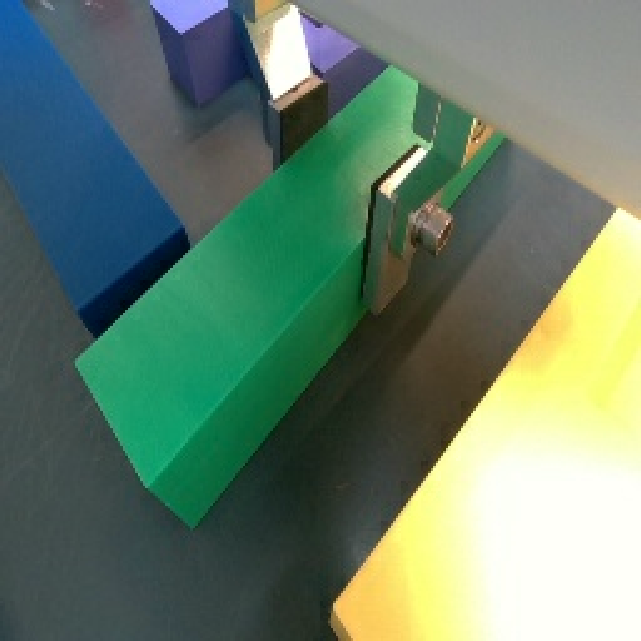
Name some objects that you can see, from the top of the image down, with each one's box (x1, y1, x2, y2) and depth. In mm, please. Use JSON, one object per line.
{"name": "blue block", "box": [0, 0, 188, 336], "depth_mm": 124}
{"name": "purple block", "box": [150, 0, 248, 105], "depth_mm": 191}
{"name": "purple block", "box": [303, 15, 386, 115], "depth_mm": 177}
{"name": "yellow block", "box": [331, 210, 641, 641], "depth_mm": 70}

